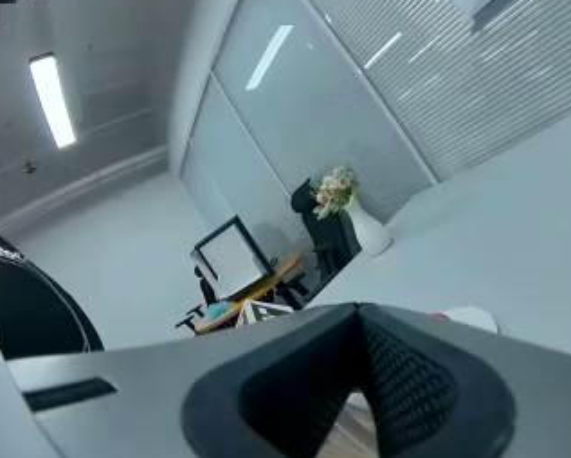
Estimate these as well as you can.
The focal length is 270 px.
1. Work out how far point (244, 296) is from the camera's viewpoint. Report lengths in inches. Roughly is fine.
About 80 in.
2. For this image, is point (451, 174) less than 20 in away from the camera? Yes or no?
No.
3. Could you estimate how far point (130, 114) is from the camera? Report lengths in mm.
About 3705 mm.
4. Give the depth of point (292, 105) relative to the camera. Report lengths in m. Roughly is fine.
About 1.66 m.
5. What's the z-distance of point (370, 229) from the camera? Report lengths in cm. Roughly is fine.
About 91 cm.
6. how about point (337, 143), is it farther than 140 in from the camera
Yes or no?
No.
